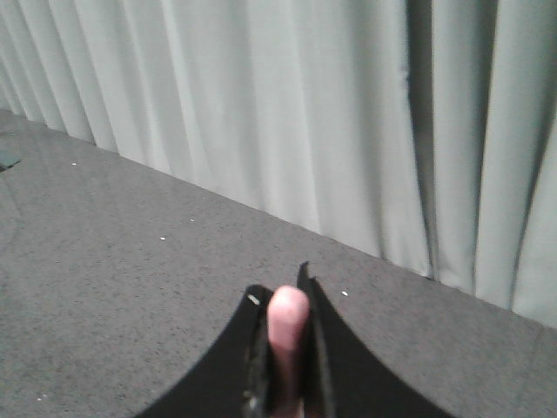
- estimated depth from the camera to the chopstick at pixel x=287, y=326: 0.09 meters.
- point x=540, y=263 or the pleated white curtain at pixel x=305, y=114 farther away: The pleated white curtain at pixel x=305, y=114.
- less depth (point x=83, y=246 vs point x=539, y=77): Point x=539, y=77.
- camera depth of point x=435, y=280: 0.66 meters.
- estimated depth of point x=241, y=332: 0.09 meters.
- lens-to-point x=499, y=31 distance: 0.44 meters.
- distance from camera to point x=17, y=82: 1.25 meters.
